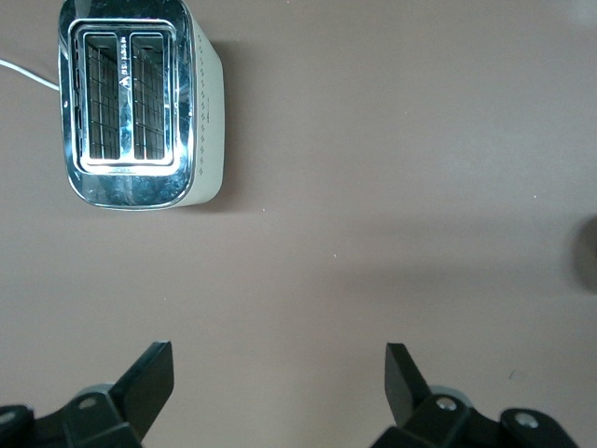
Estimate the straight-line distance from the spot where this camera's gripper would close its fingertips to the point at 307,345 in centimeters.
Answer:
48.0

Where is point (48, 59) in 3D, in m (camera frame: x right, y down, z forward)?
(-0.404, -0.270, 0.573)

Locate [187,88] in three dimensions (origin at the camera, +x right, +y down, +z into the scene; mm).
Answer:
(-129, -158, 407)

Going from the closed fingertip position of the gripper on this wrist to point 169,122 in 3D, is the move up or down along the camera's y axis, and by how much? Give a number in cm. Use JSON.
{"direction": "up", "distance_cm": 18.1}

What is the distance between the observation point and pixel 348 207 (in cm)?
59.6

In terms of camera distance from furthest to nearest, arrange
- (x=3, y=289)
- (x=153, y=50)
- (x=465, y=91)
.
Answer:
(x=3, y=289)
(x=465, y=91)
(x=153, y=50)

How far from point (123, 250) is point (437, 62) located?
23.59 inches

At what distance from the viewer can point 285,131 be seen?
0.58 metres

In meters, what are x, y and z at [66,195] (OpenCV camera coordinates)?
(-0.391, -0.054, 0.597)

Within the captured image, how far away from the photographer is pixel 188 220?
0.60 m

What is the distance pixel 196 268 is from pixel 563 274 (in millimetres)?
621

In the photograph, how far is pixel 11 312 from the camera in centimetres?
61.9

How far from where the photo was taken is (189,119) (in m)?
0.41

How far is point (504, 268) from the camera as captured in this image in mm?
606

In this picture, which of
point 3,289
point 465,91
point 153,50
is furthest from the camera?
point 3,289

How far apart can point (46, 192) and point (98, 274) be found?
160mm

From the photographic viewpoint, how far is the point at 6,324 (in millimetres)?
621

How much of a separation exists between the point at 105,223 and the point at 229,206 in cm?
21.1

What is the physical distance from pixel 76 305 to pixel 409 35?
712 millimetres

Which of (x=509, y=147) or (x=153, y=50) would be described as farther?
(x=509, y=147)

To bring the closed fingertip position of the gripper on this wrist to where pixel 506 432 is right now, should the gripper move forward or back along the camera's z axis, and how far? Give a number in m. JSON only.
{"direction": "back", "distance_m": 0.070}

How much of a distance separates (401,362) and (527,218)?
579 millimetres

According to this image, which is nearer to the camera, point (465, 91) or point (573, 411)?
point (465, 91)

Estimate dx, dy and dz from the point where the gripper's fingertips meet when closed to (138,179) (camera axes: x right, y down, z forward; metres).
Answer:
(-0.178, -0.118, 0.252)

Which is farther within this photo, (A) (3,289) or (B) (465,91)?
(A) (3,289)

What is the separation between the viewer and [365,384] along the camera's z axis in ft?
2.06

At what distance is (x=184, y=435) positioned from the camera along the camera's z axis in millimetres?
643
